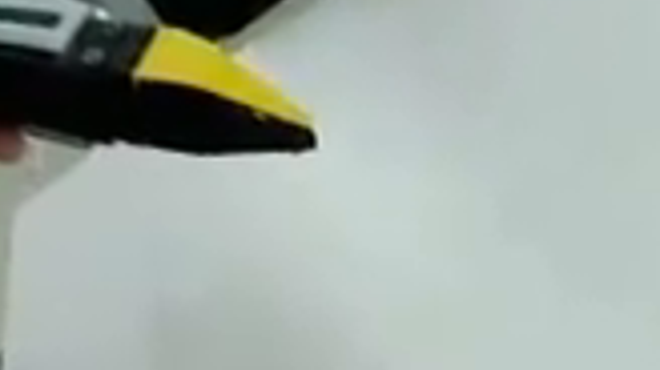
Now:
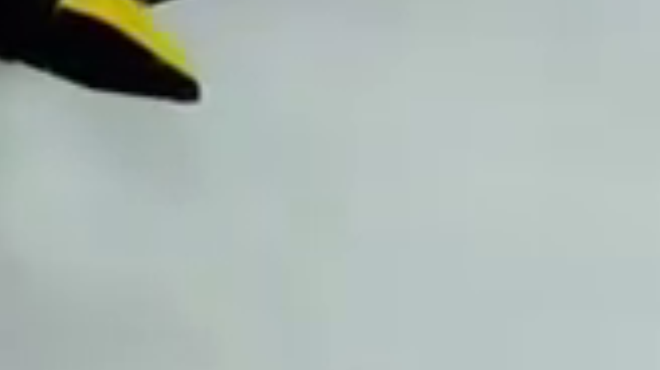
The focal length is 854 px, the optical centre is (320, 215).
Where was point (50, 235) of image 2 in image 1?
[476, 160]
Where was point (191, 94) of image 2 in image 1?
moved
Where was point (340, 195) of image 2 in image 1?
out of view
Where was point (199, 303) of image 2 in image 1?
out of view
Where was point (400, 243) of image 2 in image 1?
out of view
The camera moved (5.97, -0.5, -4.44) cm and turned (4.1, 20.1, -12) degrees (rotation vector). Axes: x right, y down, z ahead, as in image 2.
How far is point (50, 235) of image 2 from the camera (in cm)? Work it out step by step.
Match in image 1: (476, 160)
Lens distortion: too large to triangulate
Estimated depth ~ 32.4 cm
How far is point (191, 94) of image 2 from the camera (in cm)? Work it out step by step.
Match in image 1: it moved, so can't triangulate
Estimated depth ~ 24.0 cm
